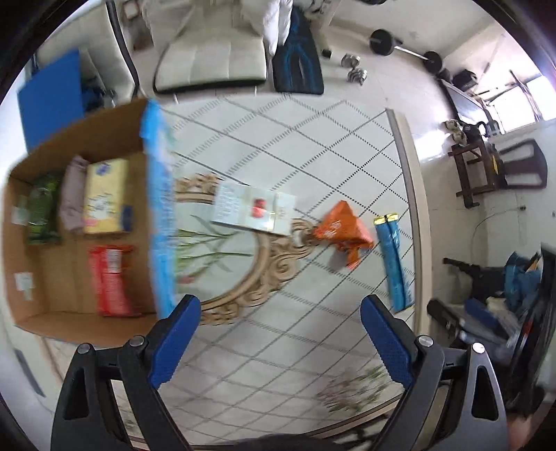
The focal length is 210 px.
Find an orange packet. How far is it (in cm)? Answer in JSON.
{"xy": [340, 227], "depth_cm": 28.5}
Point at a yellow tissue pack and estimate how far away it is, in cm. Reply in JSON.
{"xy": [107, 213], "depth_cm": 20.0}
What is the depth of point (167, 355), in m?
0.070
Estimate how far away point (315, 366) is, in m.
0.293
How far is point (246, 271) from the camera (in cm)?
27.7
